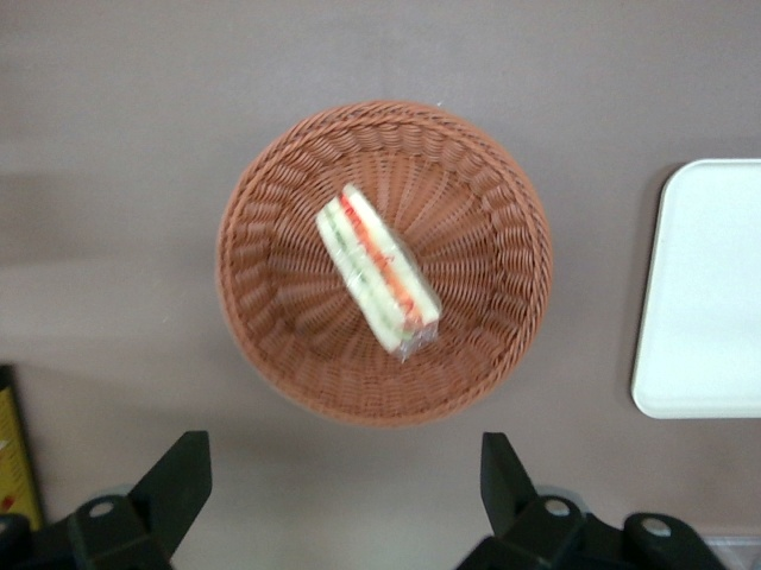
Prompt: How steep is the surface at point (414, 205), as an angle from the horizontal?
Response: approx. 7 degrees

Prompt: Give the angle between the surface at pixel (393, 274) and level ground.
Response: approx. 42 degrees

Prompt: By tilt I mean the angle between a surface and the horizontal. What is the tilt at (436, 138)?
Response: approx. 63 degrees

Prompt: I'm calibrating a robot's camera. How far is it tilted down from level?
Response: approx. 75 degrees

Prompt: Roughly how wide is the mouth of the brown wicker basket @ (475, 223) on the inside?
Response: approx. 0.273 metres

